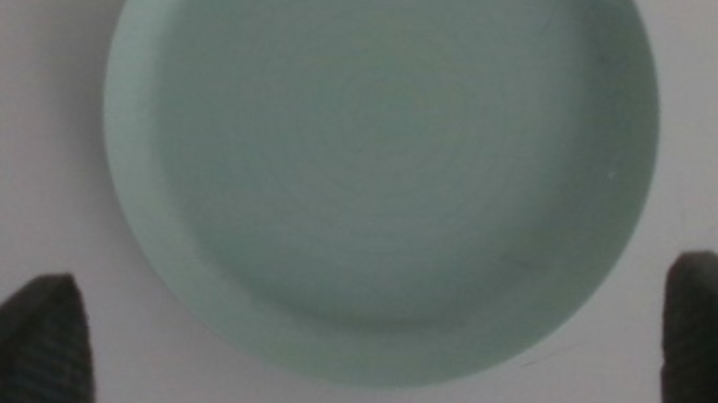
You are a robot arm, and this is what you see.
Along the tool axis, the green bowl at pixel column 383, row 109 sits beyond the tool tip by 0.212 m.
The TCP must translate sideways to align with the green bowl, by 0.008 m right.
